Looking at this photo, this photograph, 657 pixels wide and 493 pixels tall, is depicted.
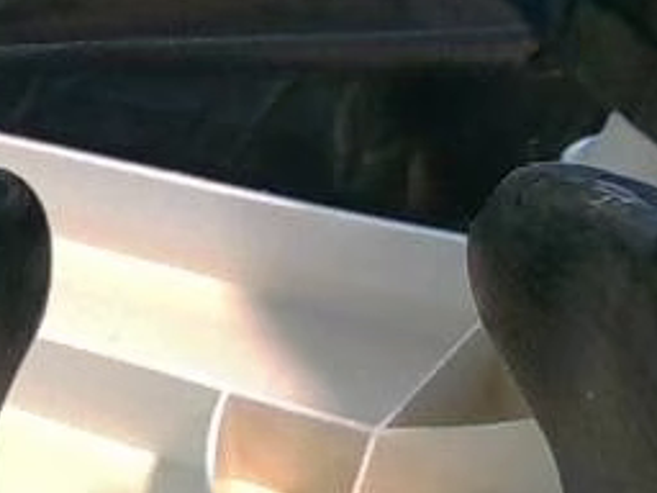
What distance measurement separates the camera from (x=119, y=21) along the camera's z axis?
338 millimetres

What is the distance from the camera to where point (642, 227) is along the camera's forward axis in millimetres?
81

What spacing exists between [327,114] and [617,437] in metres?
0.22

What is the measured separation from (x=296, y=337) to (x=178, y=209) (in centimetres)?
4.1

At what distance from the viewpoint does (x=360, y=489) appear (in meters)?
0.19

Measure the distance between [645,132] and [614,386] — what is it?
8.5cm

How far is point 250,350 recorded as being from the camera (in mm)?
238

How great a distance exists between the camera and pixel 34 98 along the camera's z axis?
315 mm

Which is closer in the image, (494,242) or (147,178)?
(494,242)

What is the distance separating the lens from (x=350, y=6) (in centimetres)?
34.2

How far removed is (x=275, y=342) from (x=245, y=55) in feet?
0.36

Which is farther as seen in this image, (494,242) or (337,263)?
(337,263)

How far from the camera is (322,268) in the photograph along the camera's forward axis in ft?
0.79

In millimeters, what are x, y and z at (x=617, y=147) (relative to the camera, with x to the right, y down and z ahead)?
(48, -17, 182)

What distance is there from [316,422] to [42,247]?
100 mm

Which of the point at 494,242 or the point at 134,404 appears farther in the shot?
the point at 134,404

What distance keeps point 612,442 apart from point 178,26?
0.899ft

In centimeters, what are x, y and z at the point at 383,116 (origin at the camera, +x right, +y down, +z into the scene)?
(1.6, -3.7, 30.1)

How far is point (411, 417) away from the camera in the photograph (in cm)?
19.4

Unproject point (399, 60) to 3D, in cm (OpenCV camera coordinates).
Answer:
(2.1, -5.4, 30.8)

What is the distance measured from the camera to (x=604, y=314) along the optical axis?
0.277ft
